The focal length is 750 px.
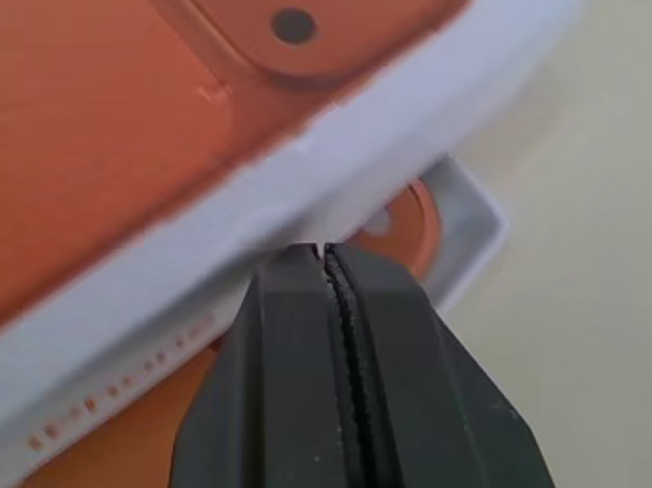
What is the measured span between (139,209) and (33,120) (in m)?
0.019

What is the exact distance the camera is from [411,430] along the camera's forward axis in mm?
63

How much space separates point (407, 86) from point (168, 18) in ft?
0.118

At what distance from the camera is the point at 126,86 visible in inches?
3.92

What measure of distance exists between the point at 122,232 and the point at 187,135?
0.053 ft

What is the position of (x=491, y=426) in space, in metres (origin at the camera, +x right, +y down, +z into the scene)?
(0.014, 0.015, 0.066)

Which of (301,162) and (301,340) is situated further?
(301,162)

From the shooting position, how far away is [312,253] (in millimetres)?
83

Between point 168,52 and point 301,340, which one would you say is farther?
point 168,52

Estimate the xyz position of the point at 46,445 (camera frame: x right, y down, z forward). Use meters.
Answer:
(-0.034, 0.024, 0.088)

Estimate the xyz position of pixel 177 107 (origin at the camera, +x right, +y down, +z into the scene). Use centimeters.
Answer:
(-2.0, -1.9, 10.0)

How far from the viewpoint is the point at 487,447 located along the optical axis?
64 mm

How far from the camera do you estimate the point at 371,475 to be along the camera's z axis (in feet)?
0.206

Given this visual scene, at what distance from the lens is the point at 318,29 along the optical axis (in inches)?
4.30

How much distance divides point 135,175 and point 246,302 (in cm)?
2.7

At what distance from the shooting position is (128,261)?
9.1 centimetres

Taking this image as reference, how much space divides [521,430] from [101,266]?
0.169 feet

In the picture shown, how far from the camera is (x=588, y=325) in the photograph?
0.513ft

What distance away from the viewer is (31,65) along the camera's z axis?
0.098m

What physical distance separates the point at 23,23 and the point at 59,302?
0.135 feet
